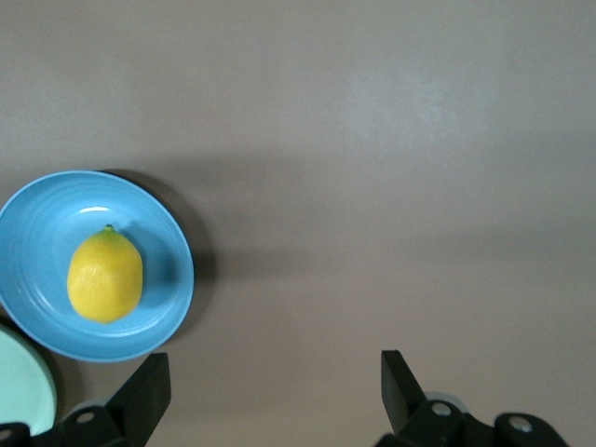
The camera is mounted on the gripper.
You're trying to reach the lemon. Move left or right?
Answer:
left
How should I move, left or right, to get my gripper in line with the blue plate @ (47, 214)?
Answer:
left
For pointing straight at the blue plate, is the needed shift up or down in the camera frame?
Answer:
up
The lemon — how far ahead of the fingertips along the approach axis? Give it in inches. Just the number.
Answer:
6.1
